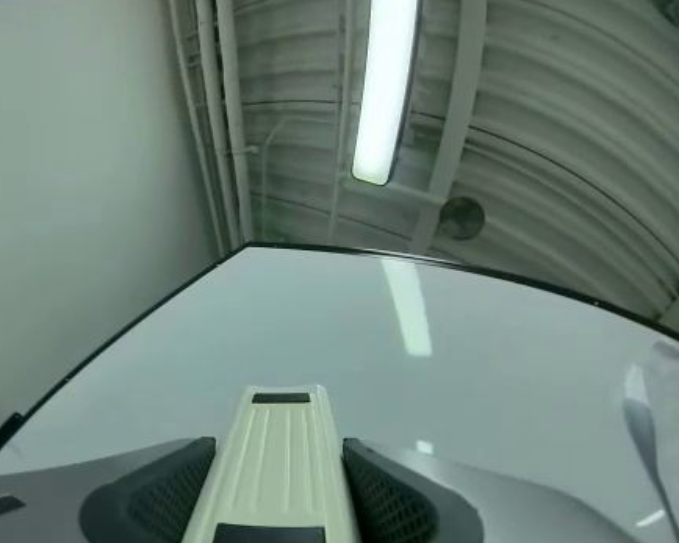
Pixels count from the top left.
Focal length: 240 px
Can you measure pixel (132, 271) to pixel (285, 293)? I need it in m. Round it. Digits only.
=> 1.78
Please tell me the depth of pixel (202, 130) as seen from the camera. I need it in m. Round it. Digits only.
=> 1.49
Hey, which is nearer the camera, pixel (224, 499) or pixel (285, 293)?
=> pixel (224, 499)
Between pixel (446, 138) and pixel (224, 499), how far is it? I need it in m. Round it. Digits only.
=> 1.42
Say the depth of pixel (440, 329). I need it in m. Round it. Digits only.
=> 0.24
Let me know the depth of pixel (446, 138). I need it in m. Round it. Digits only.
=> 1.13
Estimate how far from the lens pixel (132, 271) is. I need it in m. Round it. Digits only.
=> 1.36
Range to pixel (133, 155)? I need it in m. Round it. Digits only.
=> 1.18
